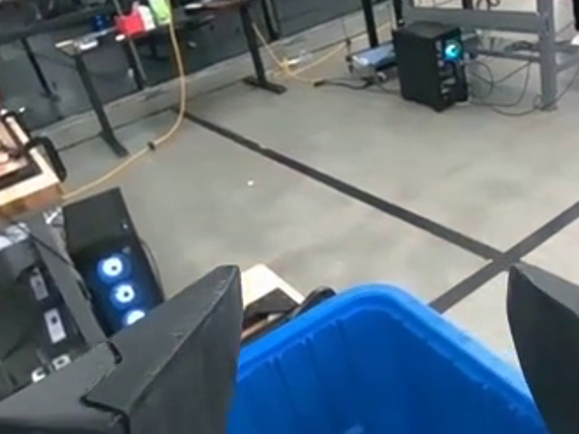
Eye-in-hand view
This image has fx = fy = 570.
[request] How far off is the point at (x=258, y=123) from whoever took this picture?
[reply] 13.6 ft
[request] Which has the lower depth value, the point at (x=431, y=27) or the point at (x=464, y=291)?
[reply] the point at (x=464, y=291)
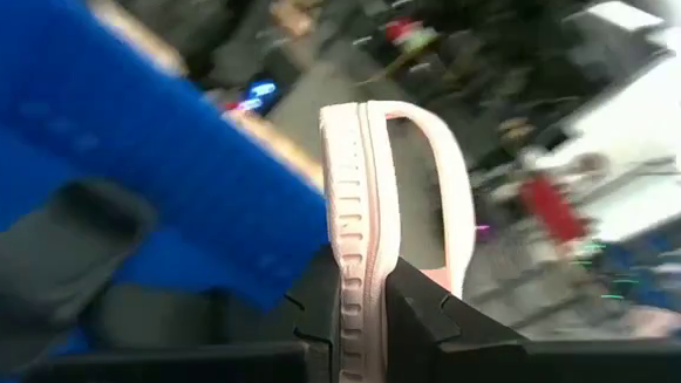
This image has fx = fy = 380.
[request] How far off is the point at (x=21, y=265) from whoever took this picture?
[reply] 1.0 ft
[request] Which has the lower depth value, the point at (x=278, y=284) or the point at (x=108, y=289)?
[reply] the point at (x=108, y=289)
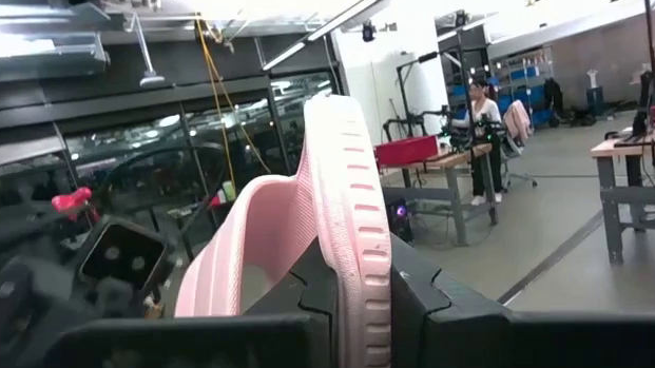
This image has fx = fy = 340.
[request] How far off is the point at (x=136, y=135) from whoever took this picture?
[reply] 14.6 ft
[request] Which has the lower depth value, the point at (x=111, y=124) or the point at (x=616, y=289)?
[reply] the point at (x=616, y=289)
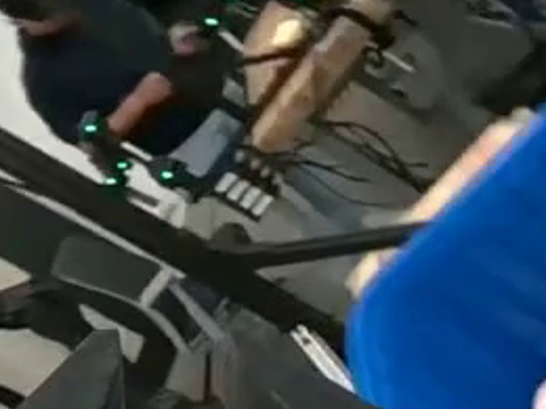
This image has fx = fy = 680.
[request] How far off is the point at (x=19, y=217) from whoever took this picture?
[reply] 11.3 ft
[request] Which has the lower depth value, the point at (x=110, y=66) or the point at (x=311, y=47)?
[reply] the point at (x=311, y=47)
